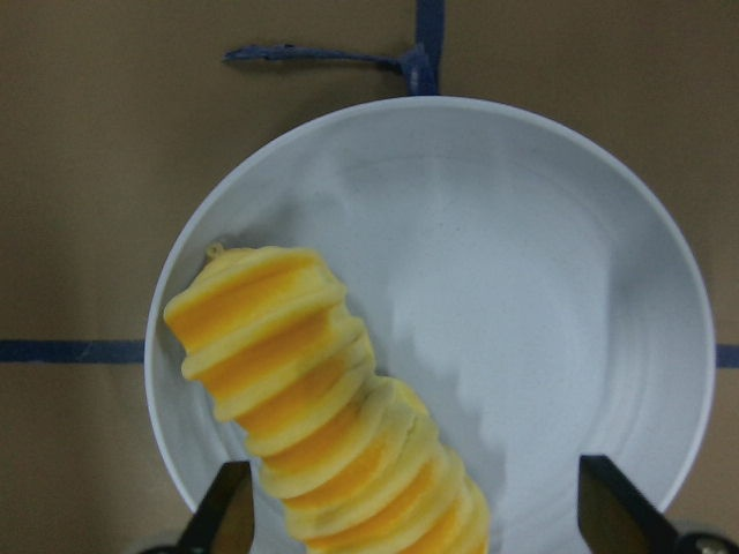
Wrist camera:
<question>Tell me which of the bread located at (313, 392) and the spot at (173, 411) is more distant from the lens.</question>
<answer>spot at (173, 411)</answer>
<question>What's farther from the viewpoint: the plate located at (554, 290) or the spot at (88, 484)?</question>
<answer>spot at (88, 484)</answer>
<question>At what distance from the camera does the spot at (469, 62) appear, in centimetres? Round it. Digits only.</question>
<answer>19</answer>
<question>Check whether the distance from the camera to the spot at (35, 212) exceeds 30 cm. (yes/no)</question>
<answer>No.</answer>
<question>How much distance separates the camera from the spot at (331, 221), in centimetres? Round it. Digits only.</question>
<answer>20</answer>
<question>Could you tell me how far apart the spot at (173, 411) and the spot at (315, 32) really are, in centimetres? Round it. Digits only.</question>
<answer>15</answer>
<question>Estimate the true distance between the bread located at (313, 392) and the plate located at (554, 290). Use centimetres. Round it. Digits only.</question>
<answer>10</answer>
